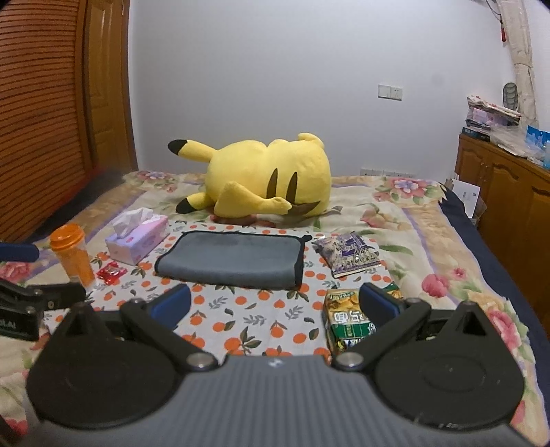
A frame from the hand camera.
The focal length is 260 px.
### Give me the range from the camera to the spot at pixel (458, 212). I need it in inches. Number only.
31.2

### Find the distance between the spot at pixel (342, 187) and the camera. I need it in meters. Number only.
0.969

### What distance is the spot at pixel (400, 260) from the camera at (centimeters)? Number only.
56.3

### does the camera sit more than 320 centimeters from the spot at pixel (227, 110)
no

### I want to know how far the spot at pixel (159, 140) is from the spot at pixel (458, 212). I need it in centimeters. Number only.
207.3

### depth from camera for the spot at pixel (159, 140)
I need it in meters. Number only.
1.859

